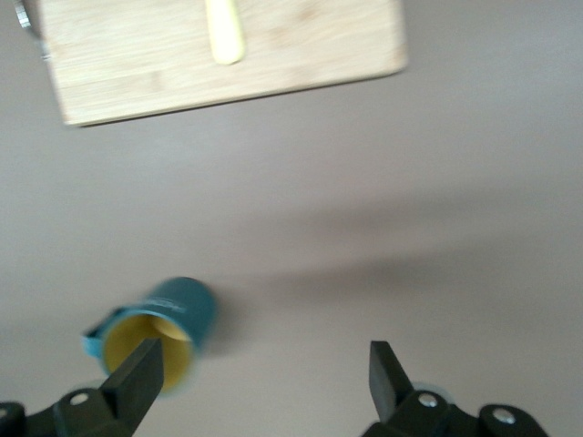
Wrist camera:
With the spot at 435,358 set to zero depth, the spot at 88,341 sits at -3.0 inches.
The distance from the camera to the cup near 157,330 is 14.3 inches.
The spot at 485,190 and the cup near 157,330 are 14.6 inches apart.
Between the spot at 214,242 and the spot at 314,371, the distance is 7.3 inches.
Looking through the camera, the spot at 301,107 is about 14.0 inches away.
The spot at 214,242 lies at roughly 15.0 inches from the camera.
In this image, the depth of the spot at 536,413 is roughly 15.8 inches.
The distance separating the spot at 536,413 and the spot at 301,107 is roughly 17.1 inches.
